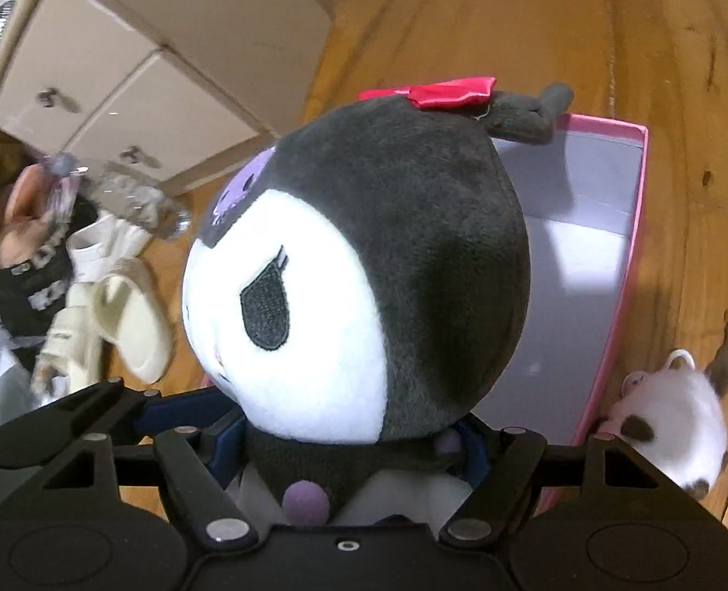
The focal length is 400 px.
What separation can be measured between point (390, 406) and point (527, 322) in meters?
0.185

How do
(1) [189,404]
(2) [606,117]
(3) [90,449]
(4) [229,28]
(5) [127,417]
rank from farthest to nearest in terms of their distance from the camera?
(4) [229,28]
(2) [606,117]
(1) [189,404]
(5) [127,417]
(3) [90,449]

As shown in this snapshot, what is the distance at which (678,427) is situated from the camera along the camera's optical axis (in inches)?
5.01

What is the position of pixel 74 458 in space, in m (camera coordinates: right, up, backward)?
(-0.061, -0.033, -0.065)

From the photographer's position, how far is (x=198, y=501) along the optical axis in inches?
2.33

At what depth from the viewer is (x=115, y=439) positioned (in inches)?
4.90

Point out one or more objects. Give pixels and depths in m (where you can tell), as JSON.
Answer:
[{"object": "pink box", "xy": [596, 252], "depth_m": 0.245}, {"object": "plush doll", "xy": [364, 277]}, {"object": "small white plush", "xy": [677, 420], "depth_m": 0.129}]

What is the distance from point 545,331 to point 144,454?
9.39 inches

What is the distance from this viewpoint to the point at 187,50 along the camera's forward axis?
1.132 feet

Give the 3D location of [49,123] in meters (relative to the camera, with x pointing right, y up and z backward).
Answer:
(-0.422, 0.245, -0.400)

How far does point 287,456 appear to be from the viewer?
0.109 meters

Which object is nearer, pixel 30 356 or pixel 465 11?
pixel 465 11

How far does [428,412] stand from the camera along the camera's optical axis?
104 millimetres

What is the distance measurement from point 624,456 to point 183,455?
97mm

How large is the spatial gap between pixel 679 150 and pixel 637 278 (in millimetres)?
121

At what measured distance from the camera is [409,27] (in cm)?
46.9

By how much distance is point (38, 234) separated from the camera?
535 millimetres

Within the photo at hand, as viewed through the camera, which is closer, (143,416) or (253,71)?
(143,416)
